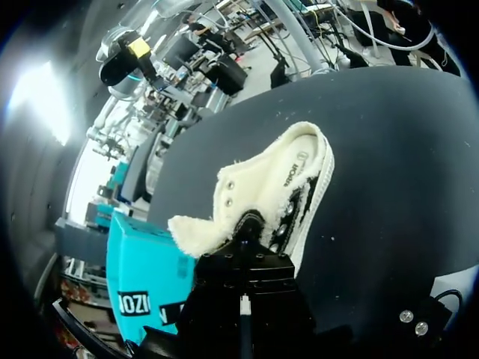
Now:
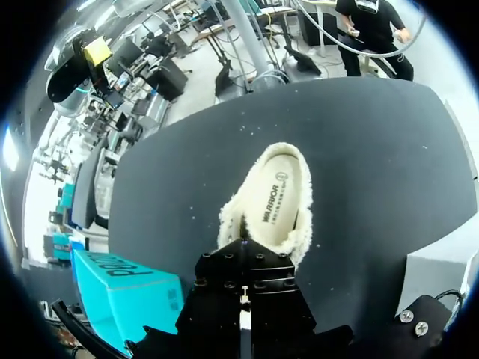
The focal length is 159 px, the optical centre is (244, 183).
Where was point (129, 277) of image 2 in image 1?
[149, 234]
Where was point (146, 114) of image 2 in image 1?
[205, 105]
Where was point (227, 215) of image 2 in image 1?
[231, 176]
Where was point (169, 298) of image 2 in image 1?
[179, 264]
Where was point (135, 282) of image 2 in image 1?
[153, 238]
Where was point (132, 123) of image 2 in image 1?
[191, 114]
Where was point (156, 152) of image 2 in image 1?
[204, 136]
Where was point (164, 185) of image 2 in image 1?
[205, 164]
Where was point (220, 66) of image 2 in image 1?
[275, 63]
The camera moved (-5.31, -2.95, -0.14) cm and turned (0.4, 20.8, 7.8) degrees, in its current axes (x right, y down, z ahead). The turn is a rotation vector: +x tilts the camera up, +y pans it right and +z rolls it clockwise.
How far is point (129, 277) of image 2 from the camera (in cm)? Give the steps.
In image 1: (149, 234)
Lens distortion: too large to triangulate
Depth ≈ 18.4 cm
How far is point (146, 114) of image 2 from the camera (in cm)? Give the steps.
In image 1: (205, 105)
Lens distortion: too large to triangulate
Depth ≈ 148.6 cm
